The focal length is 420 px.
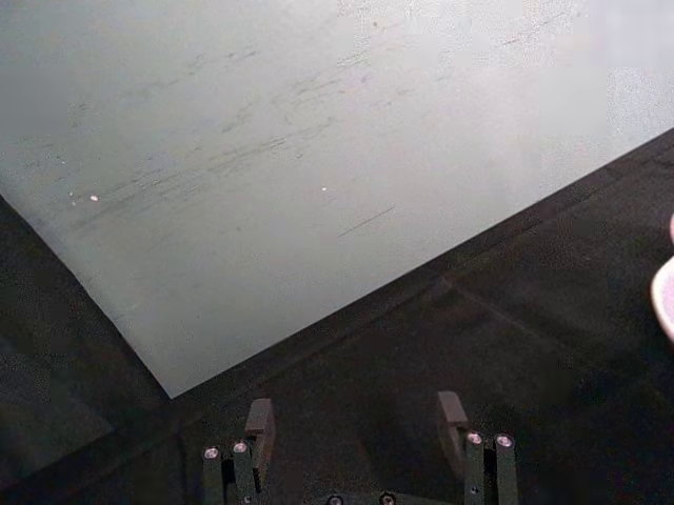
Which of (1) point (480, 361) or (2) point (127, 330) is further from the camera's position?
(2) point (127, 330)

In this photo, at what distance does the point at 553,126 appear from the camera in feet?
2.76

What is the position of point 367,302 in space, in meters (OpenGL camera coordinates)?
(0.029, -0.058, -0.429)

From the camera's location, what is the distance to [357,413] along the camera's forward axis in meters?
0.31

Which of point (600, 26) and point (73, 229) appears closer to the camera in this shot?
point (73, 229)

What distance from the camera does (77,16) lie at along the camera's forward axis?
1.733 feet

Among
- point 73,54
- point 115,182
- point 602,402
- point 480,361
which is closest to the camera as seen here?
point 602,402

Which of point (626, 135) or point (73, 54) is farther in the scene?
point (626, 135)

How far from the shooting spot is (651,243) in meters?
0.37

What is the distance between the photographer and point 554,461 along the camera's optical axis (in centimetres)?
24.4

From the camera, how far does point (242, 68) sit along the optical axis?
613 millimetres

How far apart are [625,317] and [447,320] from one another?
0.13 m

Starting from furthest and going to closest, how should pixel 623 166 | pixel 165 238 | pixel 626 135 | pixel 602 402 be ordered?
pixel 626 135 > pixel 165 238 > pixel 623 166 > pixel 602 402

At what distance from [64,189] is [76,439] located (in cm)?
34.8

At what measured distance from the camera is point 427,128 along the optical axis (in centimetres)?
74.4

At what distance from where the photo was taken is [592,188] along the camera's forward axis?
0.46m

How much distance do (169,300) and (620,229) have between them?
62.6 centimetres

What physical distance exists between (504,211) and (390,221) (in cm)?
26.8

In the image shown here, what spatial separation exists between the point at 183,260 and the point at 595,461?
0.59m

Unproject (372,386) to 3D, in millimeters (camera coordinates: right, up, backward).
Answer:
(27, -112, -332)

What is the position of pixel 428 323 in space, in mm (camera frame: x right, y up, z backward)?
(80, -69, -372)

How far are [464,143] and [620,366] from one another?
0.57 m

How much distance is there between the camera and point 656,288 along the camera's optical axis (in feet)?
0.90
